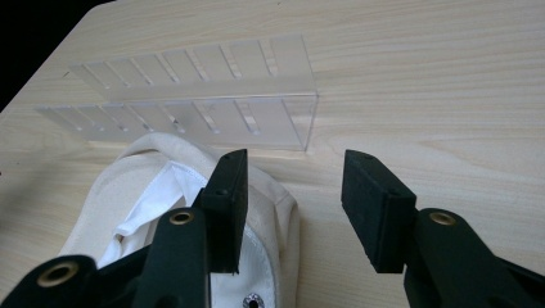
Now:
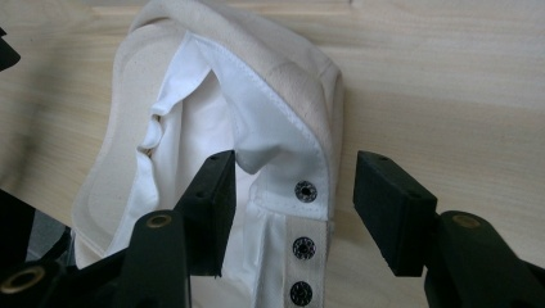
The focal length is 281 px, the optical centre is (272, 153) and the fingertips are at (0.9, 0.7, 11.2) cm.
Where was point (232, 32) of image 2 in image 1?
[203, 159]
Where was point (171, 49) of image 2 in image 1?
[150, 176]
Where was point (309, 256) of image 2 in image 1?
out of view
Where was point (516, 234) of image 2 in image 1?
out of view
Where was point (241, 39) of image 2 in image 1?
[210, 165]
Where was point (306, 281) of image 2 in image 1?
out of view
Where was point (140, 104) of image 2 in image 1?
[106, 225]
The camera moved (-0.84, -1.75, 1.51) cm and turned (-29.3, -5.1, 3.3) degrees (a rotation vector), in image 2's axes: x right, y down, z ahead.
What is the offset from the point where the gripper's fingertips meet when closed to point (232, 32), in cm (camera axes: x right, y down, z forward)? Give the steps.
Same point in image 1: (203, 159)
Lens distortion: small
Corrected for the turn = (203, 159) rotated by (29.3, 5.1, -3.3) degrees = (219, 9)
Parallax in y = 9 - 32 = -23 px
Pixels from centre = 9 - 153 = -144 px
Depth = (focal length × move down - pixels from centre × move ahead) / parallax = (281 × (-1.75) - (-144) × 1.51) / (-23) = (-491.75 - (-217.44)) / (-23) = -274.31 / (-23) = 11.9 cm
Right of the camera = (x - centre x) × depth / focal length = (232 - 272) × 11.9 / 281 = -1.7 cm
Down from the camera = (y - centre y) × depth / focal length = (32 - 153) × 11.9 / 281 = -5.1 cm
From the fingertips = (right, down, depth) - fingertips = (-1.7, -5.1, 11.9) - (0.9, 0.7, 11.2) = (-2.6, -5.8, 0.7) cm
Is that point where the fingertips would close? no
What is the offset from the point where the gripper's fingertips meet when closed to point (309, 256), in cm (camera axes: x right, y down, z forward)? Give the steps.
Same point in image 1: out of view, so can't triangulate
Depth by eye ≈ 11.8 cm
Right of the camera = (x - centre x) × depth / focal length = (309 - 272) × 11.8 / 281 = 1.6 cm
Down from the camera = (y - centre y) × depth / focal length = (256 - 153) × 11.8 / 281 = 4.3 cm
From the fingertips = (right, down, depth) - fingertips = (1.6, 4.3, 11.8) - (0.9, 0.7, 11.2) = (0.7, 3.6, 0.6) cm
Is that point where the fingertips would close? no
